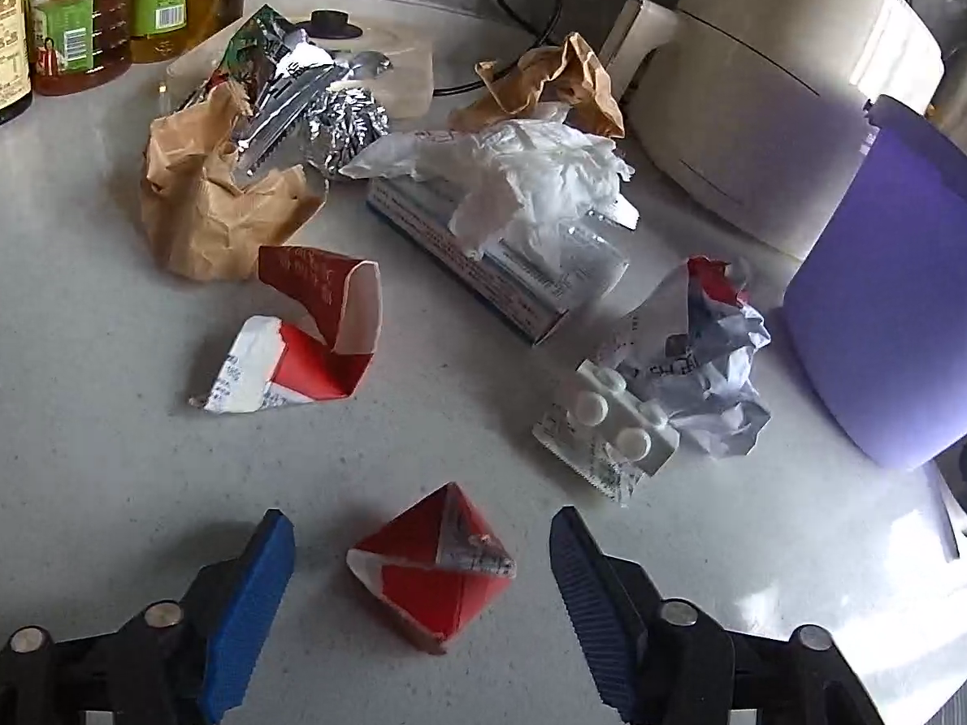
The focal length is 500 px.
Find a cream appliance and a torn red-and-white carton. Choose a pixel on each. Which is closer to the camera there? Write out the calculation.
Cream appliance: at (774, 52), depth ≈ 20.7 cm
Torn red-and-white carton: at (435, 565), depth ≈ 12.0 cm
Depths: 12.0 < 20.7
Closer to the camera: torn red-and-white carton
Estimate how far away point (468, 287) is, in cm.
19.9
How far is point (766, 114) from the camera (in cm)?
23.8
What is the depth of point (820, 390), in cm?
21.6
